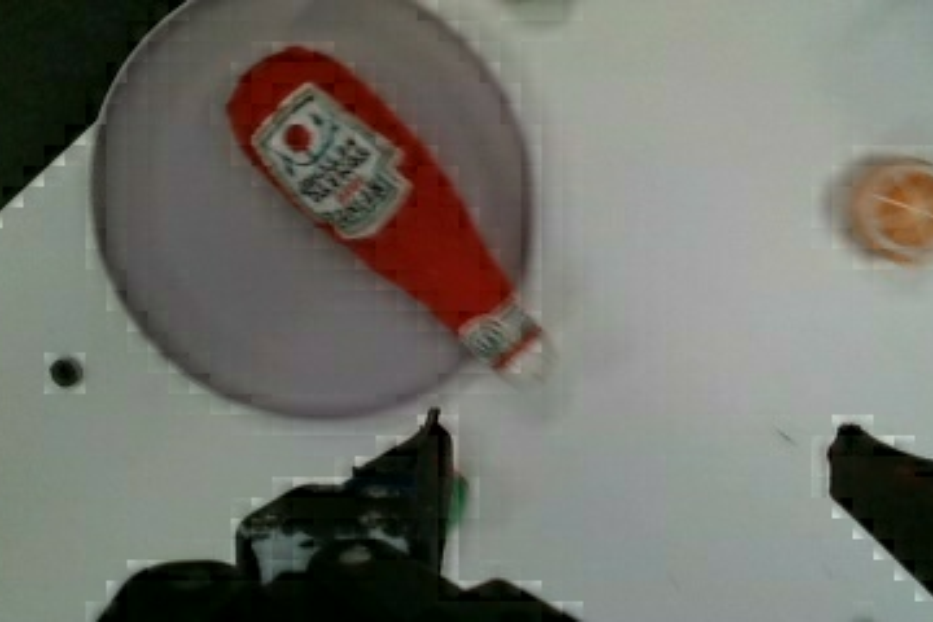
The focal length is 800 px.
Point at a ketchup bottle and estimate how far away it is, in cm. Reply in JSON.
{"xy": [382, 206], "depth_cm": 40.6}
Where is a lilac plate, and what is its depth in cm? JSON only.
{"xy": [180, 312], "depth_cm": 42.9}
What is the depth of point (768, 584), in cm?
44.0
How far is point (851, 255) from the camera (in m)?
0.45
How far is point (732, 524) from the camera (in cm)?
43.9
